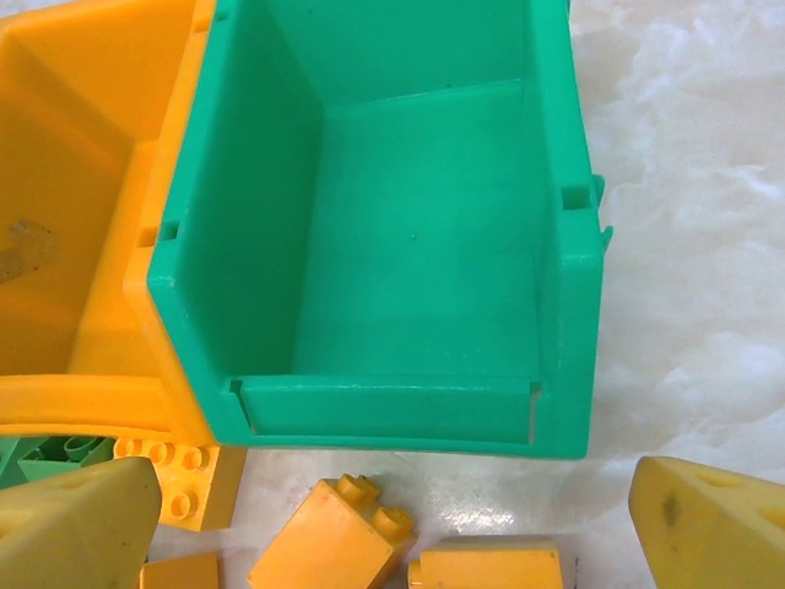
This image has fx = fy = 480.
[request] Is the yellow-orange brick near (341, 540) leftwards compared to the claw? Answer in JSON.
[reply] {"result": true}
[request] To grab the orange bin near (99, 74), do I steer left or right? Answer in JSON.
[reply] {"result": "left"}
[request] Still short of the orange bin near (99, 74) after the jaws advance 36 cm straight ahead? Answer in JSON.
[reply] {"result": false}
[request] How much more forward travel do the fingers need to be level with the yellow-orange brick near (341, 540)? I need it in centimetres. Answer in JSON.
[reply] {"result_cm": 3.0}
